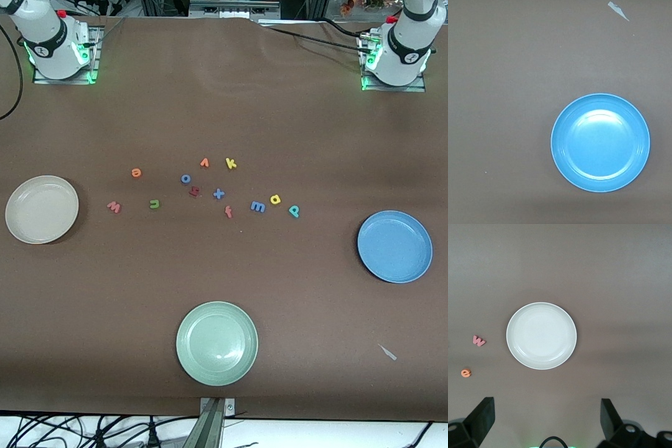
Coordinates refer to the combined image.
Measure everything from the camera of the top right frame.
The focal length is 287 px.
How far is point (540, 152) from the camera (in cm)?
59.5
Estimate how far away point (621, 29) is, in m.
0.575
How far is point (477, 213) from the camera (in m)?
0.606
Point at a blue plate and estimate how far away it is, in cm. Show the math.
Location: (600, 143)
Edge pixels: (550, 143), (650, 143)
Apparent size = 650 - 550 = 100 px
Real size: about 19.7 cm
Distance from the camera = focal length * real size / apparent size = 287 * 19.7 / 100 = 56.5 cm
